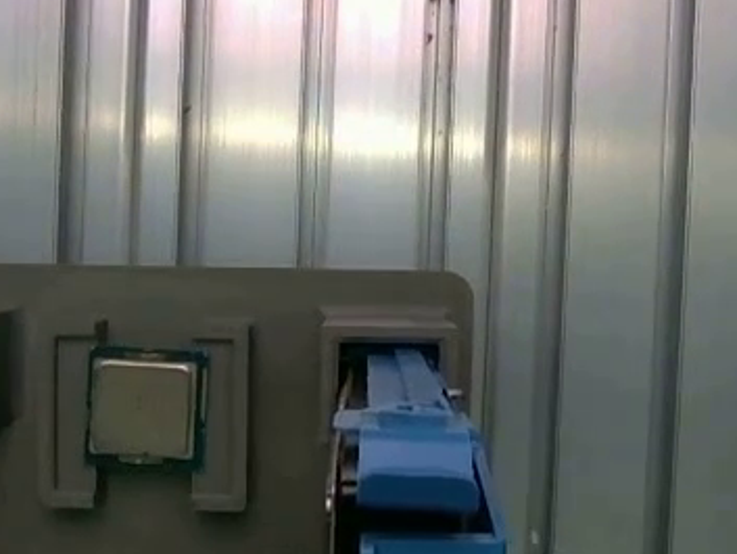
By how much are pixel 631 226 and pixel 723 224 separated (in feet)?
0.10

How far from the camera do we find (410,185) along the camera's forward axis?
27.5cm

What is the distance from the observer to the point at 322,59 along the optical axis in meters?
0.28

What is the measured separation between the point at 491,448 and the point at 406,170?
0.10m

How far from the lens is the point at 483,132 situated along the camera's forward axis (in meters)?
0.28

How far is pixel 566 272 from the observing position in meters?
0.28

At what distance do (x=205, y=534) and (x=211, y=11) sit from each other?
0.17m

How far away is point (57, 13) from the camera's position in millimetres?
273

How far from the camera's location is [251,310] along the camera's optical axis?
266 millimetres

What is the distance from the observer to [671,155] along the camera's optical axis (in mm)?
277

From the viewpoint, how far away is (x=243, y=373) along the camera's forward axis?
0.853 ft

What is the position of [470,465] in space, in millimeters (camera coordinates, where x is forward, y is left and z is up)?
(118, -15, -27)

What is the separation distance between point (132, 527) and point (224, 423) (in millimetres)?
48

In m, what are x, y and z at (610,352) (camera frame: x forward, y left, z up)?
(0.277, -0.081, -0.025)

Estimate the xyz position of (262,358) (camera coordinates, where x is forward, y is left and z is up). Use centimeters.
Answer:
(26.6, 3.4, -2.6)

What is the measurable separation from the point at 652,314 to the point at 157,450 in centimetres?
16.7

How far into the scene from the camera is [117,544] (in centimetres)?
26.9

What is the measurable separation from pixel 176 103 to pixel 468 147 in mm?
98
